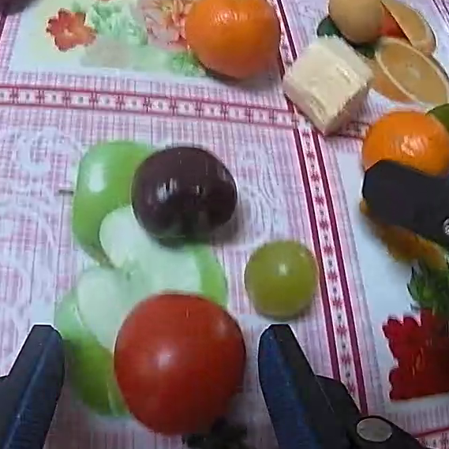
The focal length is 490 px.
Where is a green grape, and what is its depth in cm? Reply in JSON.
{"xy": [282, 275], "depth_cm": 12.7}
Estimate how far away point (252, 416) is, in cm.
12.4
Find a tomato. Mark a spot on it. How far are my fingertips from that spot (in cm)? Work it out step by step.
Where the fingertips would meet: at (159, 337), depth ≈ 13.1 cm
Tomato: at (177, 349), depth ≈ 10.4 cm
Ahead = object depth - fingertip depth = 10.4 - 13.1 = -2.7 cm
Right of the fingertips ≈ 0.4 cm
Down from the fingertips ≈ -0.4 cm
Distance = sqrt(ahead^2 + right^2 + down^2) = sqrt((-2.7)^2 + 0.4^2 + (-0.4)^2) = 2.8 cm
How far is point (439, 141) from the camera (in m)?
0.147
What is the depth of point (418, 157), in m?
0.148
